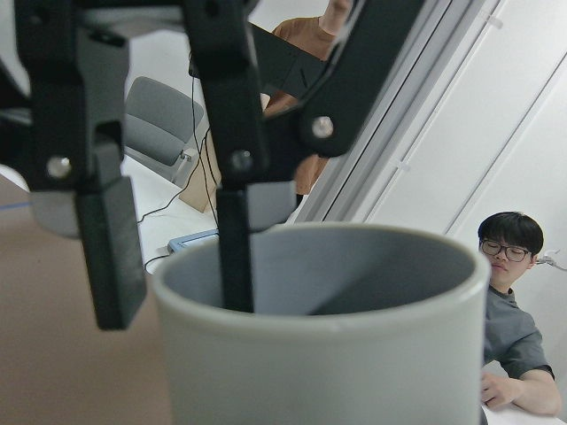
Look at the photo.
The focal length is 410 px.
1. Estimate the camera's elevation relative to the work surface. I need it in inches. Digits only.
12.5
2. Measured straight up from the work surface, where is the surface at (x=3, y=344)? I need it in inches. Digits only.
0.0
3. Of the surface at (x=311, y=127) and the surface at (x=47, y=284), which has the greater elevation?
surface at (x=311, y=127)
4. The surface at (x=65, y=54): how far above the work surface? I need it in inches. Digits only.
12.0
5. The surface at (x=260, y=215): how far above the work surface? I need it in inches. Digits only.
11.4
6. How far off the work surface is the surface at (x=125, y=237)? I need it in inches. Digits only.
10.6
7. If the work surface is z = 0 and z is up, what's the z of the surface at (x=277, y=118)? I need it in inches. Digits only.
12.4
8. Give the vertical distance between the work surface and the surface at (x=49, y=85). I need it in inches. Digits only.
11.7
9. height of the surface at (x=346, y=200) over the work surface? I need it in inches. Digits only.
10.1
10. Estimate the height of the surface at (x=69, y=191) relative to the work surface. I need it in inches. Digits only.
10.9
